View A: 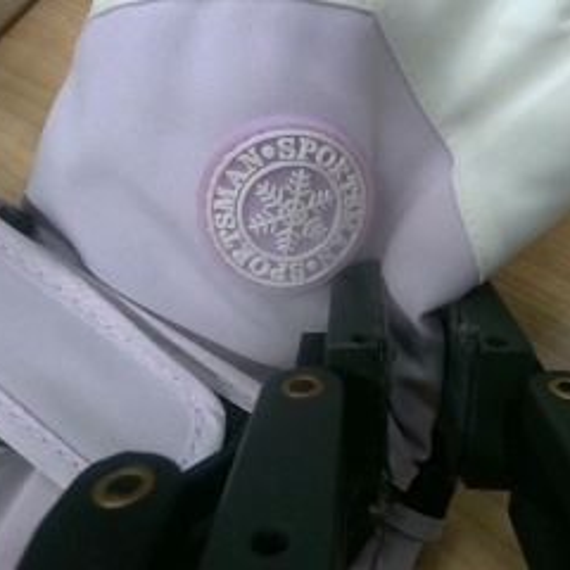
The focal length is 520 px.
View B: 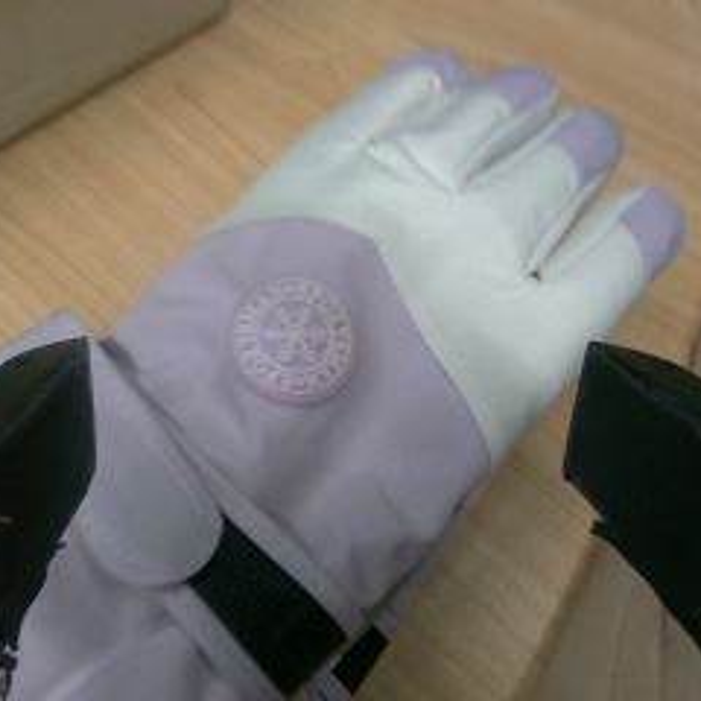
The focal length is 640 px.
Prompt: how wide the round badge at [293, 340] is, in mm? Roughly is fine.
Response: 27

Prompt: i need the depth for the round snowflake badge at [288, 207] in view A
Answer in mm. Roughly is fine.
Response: 87

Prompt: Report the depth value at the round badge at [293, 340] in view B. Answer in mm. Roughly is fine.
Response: 139

